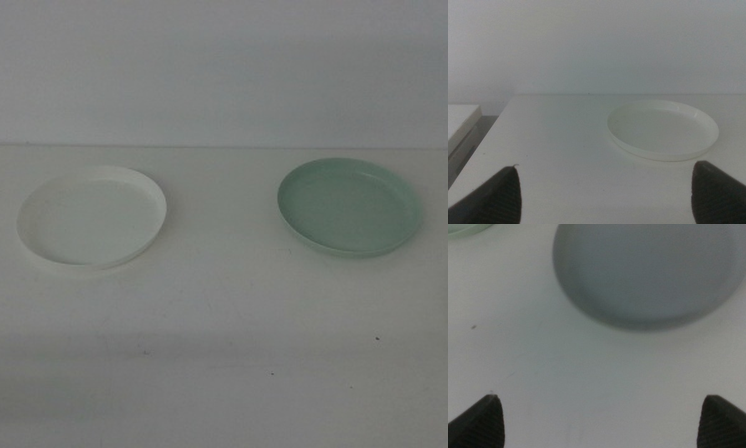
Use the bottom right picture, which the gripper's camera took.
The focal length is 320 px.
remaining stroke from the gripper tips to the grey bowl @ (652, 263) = 21.9 cm
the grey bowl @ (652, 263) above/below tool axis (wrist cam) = 2.9 cm up
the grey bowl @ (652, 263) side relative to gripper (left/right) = Right
